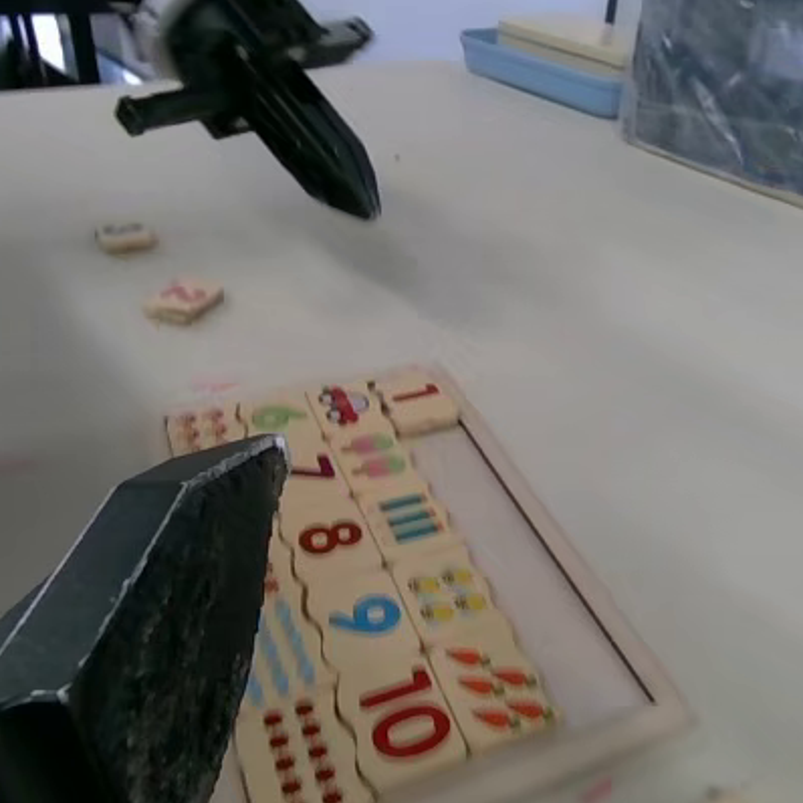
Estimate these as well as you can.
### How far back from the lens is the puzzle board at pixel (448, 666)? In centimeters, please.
22.9 cm

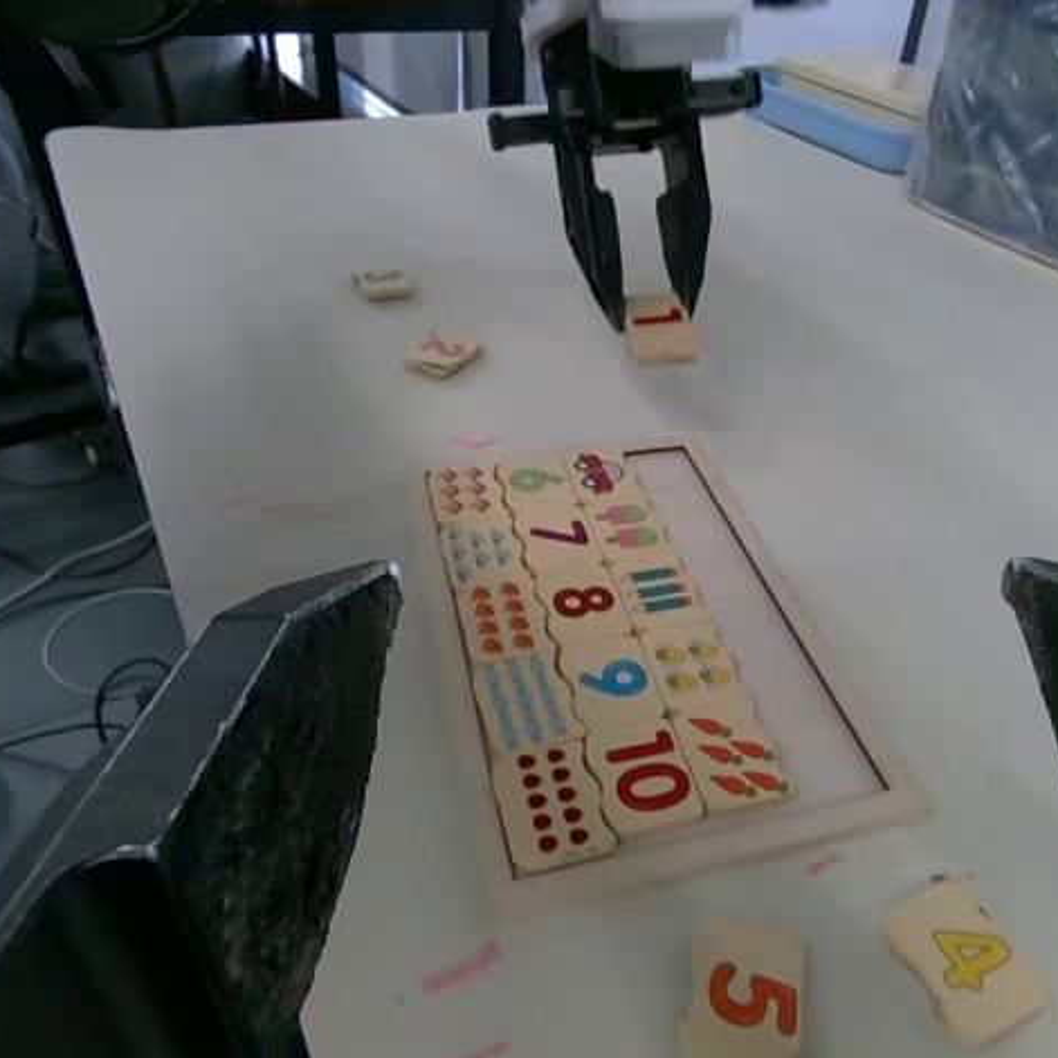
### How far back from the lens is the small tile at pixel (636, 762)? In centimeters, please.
25.7 cm

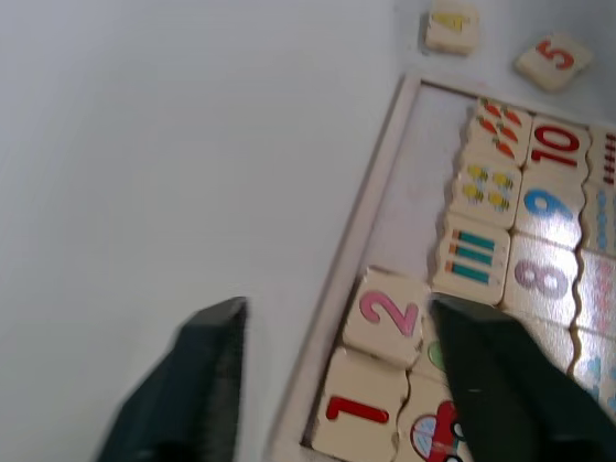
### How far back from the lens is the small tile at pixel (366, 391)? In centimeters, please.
14.8 cm

